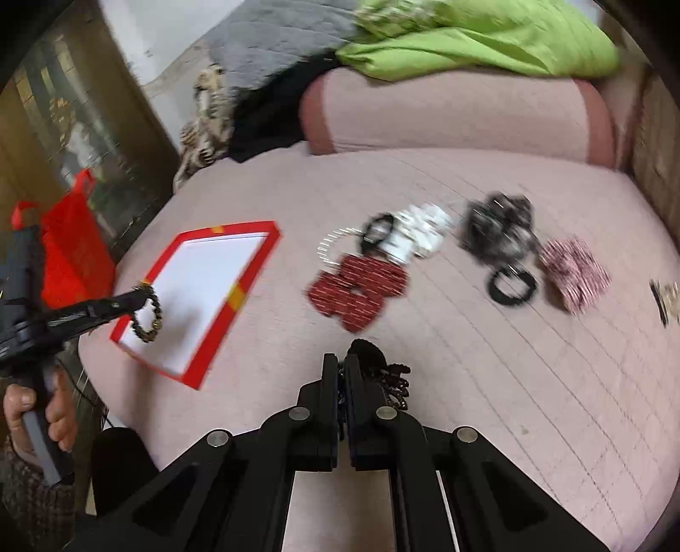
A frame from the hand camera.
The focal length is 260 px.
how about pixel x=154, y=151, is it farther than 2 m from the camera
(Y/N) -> N
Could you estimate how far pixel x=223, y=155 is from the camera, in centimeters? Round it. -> 80
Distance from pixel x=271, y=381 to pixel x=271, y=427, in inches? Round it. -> 7
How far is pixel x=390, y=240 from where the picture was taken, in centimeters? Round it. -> 28
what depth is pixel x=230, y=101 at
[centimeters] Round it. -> 64
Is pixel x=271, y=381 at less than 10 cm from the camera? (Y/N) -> N
